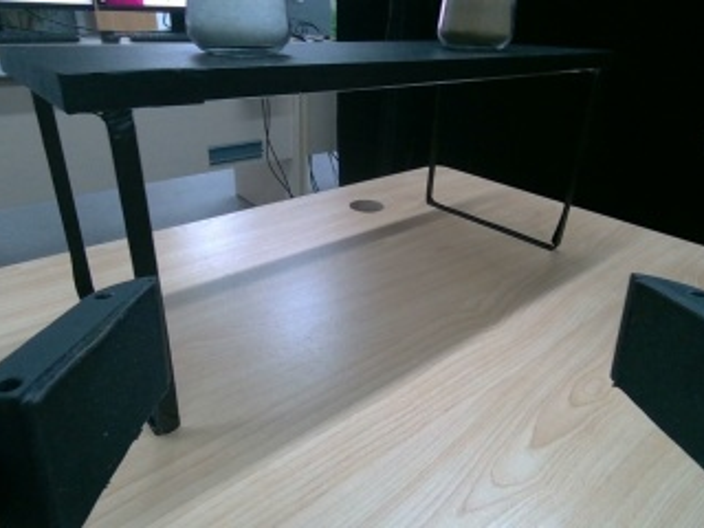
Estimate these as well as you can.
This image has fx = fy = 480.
Estimate the distance that separates the white jar near (236, 25) and the brown jar near (476, 23). Use cm. Roughly is fine. Answer in JSON.
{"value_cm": 27}
What's the range from the camera to the white jar near (236, 25)? Use cm. Roughly is fine. Answer in JSON.
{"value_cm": 31}
Depth to the brown jar near (476, 23), please. Use cm. Roughly is fine. Answer in JSON.
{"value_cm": 47}
I want to know how far the surface at (212, 122) is from the camera. Use cm. Roughly is fine. Answer in JSON.
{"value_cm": 170}
What's the range from the camera to the surface at (234, 397)? Use cm. Roughly is fine. Answer in JSON.
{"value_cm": 36}
How much more distant from the viewpoint is the surface at (513, 199) than the surface at (324, 394)? Use cm. Roughly is fine. Answer in JSON.
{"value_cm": 44}
